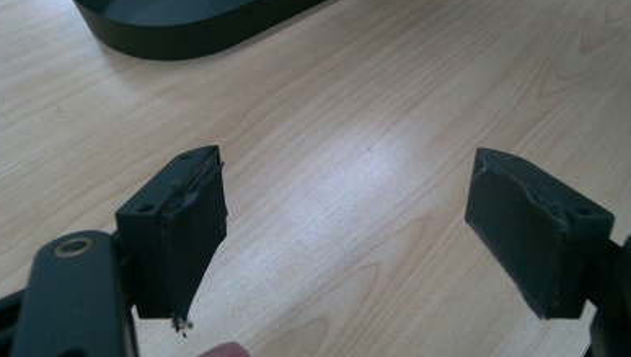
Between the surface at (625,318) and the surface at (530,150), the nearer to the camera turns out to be the surface at (625,318).
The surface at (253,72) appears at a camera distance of 254 millimetres.
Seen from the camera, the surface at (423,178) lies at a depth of 217 millimetres.
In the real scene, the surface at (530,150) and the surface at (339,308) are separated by 164 millimetres, point to point.
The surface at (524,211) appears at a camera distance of 83 millimetres.
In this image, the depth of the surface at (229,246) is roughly 192 millimetres.
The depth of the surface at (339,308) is 179 millimetres.
